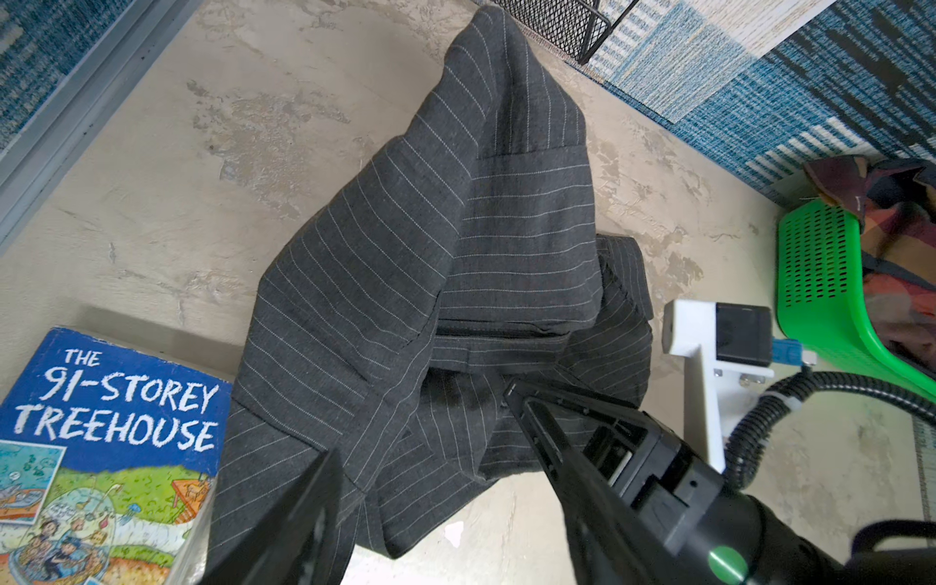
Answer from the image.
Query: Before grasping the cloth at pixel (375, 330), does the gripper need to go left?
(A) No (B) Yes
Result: (B) Yes
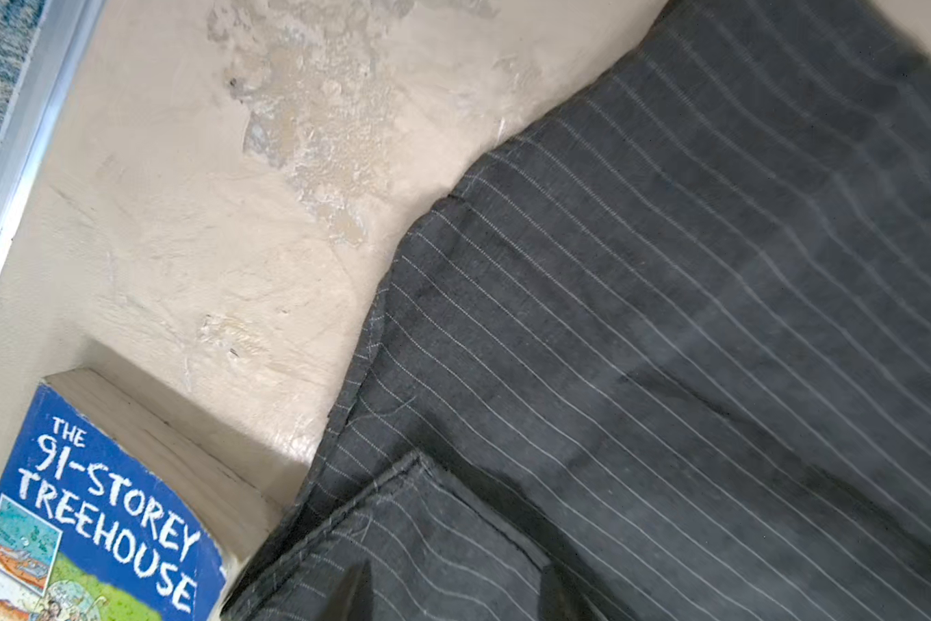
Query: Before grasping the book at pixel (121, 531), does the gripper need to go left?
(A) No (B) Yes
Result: (B) Yes
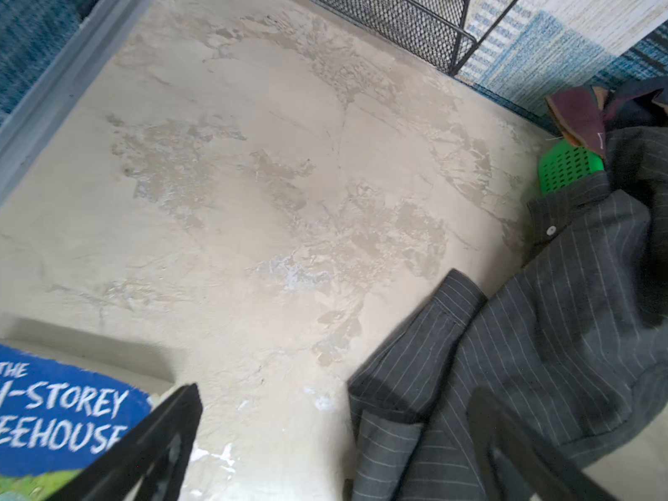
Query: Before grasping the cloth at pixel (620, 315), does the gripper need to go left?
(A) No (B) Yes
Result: (A) No
